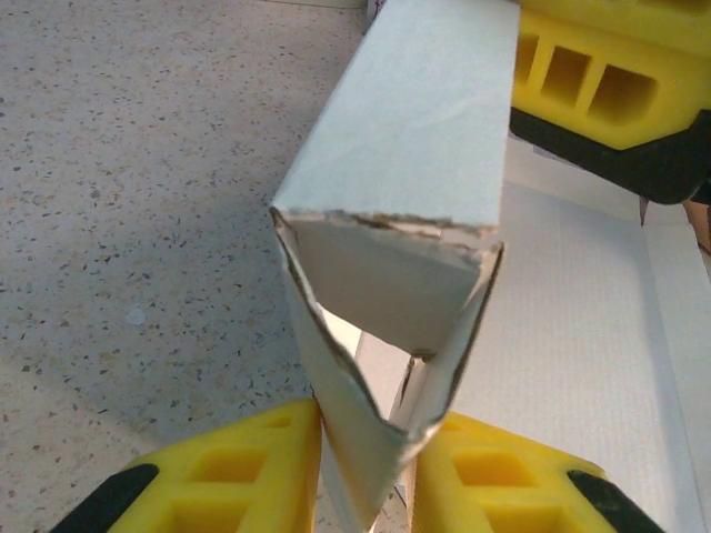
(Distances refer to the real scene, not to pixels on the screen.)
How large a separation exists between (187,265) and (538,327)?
16.9cm

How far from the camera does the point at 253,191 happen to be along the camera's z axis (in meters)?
0.226

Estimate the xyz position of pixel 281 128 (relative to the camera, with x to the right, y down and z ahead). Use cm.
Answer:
(-4.4, -8.2, 25.8)

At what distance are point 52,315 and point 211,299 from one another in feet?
0.199

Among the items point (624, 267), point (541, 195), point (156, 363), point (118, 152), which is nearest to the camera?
point (156, 363)

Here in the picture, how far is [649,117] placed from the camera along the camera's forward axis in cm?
7.4

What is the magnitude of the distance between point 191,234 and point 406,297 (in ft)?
0.549

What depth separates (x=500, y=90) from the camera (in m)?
0.062

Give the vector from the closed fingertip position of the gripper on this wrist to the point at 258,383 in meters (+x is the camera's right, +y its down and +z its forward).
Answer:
(-0.040, 0.013, 0.079)

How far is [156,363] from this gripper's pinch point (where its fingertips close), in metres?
0.109

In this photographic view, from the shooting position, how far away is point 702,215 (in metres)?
0.257

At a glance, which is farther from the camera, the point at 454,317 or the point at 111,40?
the point at 111,40

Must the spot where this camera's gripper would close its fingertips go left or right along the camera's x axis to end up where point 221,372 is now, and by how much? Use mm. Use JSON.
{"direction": "left", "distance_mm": 54}

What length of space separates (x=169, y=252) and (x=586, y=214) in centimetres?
23.6

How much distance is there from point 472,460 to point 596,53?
72mm

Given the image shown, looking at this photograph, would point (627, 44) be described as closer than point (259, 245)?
Yes

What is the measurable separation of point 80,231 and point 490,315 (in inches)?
7.66

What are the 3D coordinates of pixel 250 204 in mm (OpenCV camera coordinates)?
(-54, -31, 221)

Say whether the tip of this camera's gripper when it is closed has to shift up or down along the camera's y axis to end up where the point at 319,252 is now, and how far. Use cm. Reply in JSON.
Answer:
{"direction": "up", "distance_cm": 3.6}

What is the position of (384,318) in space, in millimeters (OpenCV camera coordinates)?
(5, 8, 68)

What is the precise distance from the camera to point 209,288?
0.190m

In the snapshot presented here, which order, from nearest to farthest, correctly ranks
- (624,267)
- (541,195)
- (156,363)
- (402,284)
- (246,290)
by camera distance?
1. (402,284)
2. (156,363)
3. (246,290)
4. (624,267)
5. (541,195)

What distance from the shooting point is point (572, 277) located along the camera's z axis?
0.233 m

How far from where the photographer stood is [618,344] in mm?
213

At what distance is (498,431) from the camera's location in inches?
2.95

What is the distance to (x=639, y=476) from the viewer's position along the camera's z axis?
17.8cm

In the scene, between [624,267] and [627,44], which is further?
[624,267]
